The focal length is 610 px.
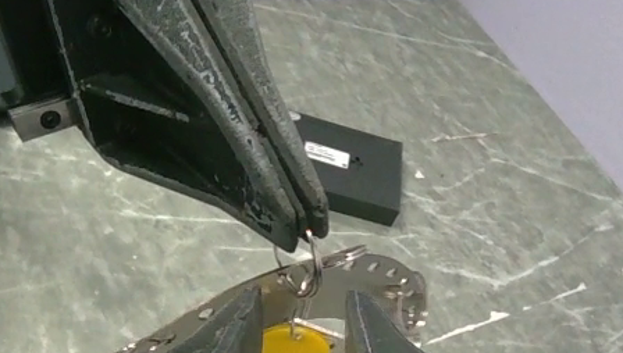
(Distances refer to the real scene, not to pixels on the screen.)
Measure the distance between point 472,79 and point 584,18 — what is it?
0.509 ft

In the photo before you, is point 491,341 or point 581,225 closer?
point 491,341

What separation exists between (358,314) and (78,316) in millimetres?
389

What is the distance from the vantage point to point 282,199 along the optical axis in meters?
0.144

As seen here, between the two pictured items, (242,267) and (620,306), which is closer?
(242,267)

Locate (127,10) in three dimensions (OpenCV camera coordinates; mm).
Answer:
(-43, -38, 145)

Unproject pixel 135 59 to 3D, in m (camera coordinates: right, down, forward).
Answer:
(-0.050, -0.033, 0.175)

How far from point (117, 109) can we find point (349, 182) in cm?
41.9

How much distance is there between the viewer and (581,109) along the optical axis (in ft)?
2.584

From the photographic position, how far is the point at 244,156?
0.145 m

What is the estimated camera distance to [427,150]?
0.691 metres

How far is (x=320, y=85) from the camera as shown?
2.359 feet

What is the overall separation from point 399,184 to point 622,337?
0.269m

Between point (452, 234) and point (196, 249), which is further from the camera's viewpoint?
point (452, 234)

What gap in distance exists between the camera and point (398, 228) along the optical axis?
0.599 metres

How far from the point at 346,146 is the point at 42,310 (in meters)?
0.322

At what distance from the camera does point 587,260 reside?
0.640 metres

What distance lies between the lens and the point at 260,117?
0.482 ft

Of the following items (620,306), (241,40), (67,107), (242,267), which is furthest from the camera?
(620,306)

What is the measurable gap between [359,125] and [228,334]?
23.16 inches

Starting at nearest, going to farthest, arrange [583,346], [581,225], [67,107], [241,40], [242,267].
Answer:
[241,40] → [67,107] → [242,267] → [583,346] → [581,225]

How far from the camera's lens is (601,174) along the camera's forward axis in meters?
0.750

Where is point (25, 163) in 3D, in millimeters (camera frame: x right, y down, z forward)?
(-250, -11, 536)
